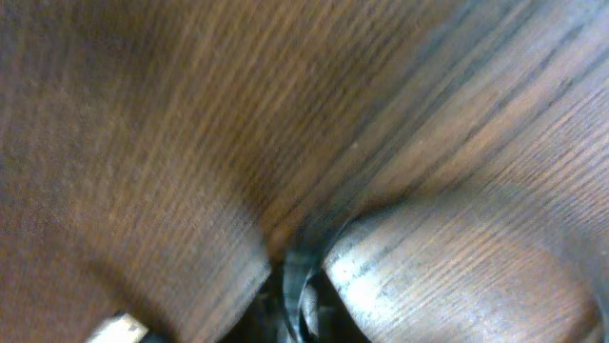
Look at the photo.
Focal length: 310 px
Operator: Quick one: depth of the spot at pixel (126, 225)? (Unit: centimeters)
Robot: Looks like 9 centimeters.
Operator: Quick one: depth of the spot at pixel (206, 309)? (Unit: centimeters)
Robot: Looks like 11 centimeters.
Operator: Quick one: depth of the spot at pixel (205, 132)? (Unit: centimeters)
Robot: Looks like 8 centimeters.
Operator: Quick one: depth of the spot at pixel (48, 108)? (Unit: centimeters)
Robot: Looks like 8 centimeters.
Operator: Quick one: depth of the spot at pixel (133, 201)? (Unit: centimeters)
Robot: Looks like 9 centimeters.
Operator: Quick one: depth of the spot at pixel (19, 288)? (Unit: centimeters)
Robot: Looks like 11 centimeters.
